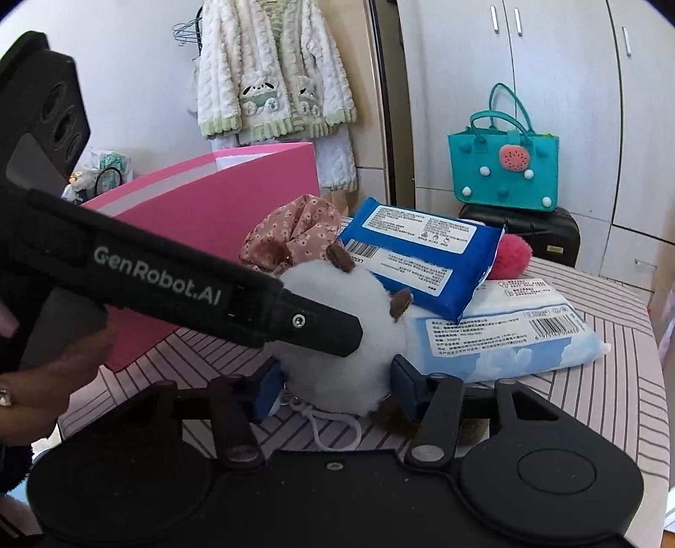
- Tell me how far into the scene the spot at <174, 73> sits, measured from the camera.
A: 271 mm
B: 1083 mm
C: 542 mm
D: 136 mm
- B
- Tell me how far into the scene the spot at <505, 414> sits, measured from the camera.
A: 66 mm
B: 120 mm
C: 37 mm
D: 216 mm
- A
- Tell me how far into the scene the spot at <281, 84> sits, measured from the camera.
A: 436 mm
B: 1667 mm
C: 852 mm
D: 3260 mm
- C
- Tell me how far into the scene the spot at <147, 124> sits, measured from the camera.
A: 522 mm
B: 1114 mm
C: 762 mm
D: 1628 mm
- B
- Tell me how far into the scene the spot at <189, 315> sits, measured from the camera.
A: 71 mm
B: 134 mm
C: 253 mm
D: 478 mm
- A
